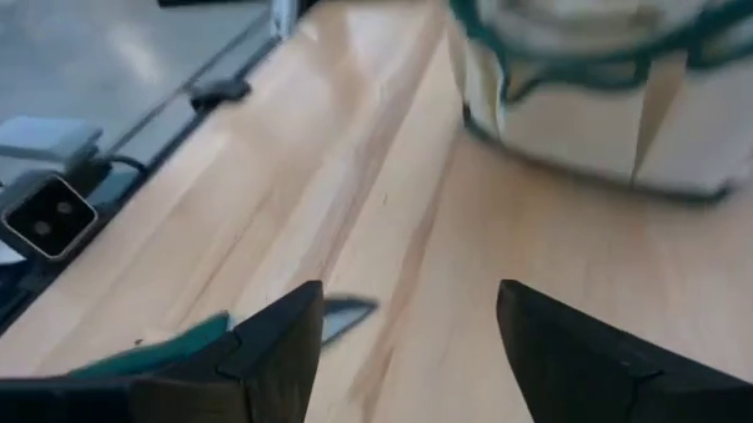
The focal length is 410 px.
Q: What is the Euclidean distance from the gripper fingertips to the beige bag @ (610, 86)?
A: 0.152 m
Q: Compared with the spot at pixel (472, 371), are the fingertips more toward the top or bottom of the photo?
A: top
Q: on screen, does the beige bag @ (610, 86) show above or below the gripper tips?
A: above
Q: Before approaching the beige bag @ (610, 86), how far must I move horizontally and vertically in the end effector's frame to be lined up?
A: right: 0.100 m / up: 0.051 m
